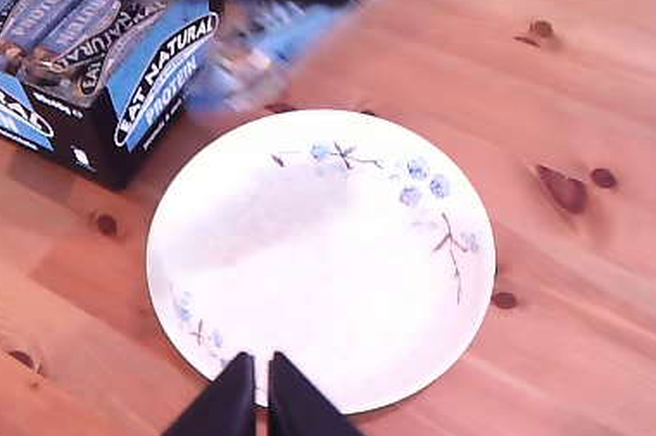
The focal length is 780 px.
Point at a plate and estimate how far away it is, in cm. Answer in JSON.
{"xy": [323, 238], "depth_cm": 47.1}
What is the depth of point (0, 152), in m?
0.54
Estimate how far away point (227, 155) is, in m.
0.48
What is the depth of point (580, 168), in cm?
49.4
